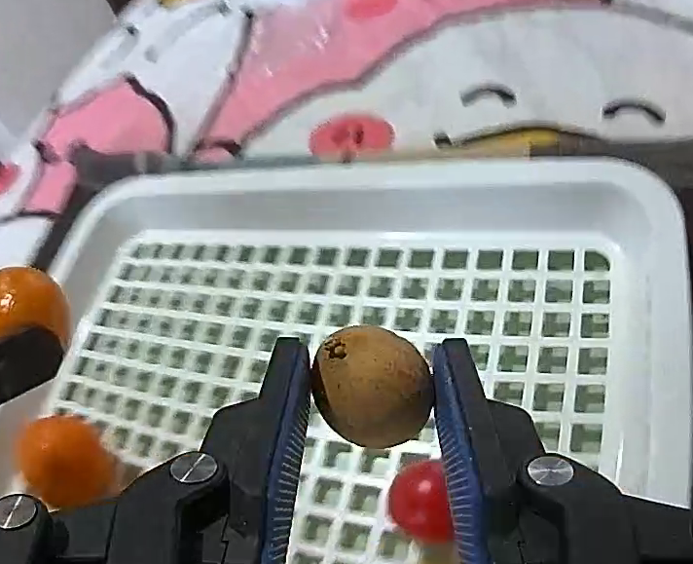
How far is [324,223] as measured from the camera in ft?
0.952

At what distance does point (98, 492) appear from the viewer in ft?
0.773

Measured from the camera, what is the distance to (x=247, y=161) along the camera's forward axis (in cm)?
37.1

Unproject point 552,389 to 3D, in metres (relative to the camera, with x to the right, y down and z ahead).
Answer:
(0.076, 0.041, 0.212)

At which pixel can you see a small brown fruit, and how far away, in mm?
[373,385], 114 mm

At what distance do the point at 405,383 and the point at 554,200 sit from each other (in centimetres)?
15.5

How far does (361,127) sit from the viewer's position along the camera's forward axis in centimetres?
35.5

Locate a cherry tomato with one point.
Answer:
(417, 499)

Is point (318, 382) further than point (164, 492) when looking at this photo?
Yes

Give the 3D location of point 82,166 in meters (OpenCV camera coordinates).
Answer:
(-0.197, -0.081, 0.409)

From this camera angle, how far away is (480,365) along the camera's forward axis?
0.229 m

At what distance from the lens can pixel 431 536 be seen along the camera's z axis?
18.4 cm

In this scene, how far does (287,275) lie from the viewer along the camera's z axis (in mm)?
287

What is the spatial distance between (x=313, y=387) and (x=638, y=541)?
0.073 meters

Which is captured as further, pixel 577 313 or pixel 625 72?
pixel 625 72

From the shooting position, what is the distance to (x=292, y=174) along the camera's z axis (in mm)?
290

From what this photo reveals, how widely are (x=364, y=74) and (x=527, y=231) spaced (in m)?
0.189

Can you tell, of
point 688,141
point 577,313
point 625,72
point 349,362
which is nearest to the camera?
point 349,362

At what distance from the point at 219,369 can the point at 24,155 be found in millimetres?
377
